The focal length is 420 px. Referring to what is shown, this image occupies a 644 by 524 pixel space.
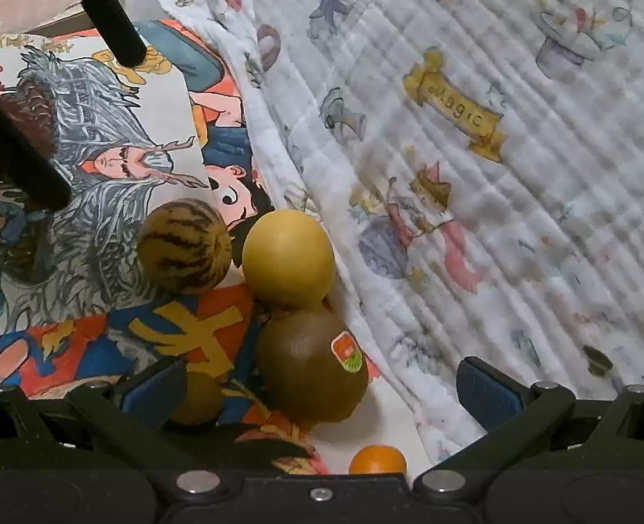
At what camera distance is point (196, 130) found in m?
0.30

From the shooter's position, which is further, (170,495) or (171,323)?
(171,323)

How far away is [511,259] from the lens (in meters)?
0.20

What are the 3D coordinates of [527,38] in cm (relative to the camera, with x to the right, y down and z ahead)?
(10.0, -10.8, 16.5)

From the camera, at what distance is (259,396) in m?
0.23

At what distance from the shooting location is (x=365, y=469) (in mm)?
211

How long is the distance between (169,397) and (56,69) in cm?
29.0

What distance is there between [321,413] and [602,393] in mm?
149

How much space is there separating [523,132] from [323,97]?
0.14 meters

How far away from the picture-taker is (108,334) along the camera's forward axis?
0.642ft

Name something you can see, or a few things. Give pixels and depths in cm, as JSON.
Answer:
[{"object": "striped fruit", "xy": [184, 246], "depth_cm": 19.7}, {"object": "yellow fruit", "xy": [288, 257], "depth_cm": 23.5}, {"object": "kiwi", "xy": [312, 364], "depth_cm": 20.8}]

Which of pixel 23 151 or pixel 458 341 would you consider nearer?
pixel 23 151

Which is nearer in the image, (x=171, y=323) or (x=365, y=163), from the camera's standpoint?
(x=171, y=323)

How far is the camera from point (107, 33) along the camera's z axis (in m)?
0.18

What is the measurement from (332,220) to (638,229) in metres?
0.19

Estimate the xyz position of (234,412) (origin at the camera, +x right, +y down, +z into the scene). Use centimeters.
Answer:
(-4.7, 8.1, 21.3)

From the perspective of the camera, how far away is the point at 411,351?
0.864 feet

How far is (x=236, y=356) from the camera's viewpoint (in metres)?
0.23
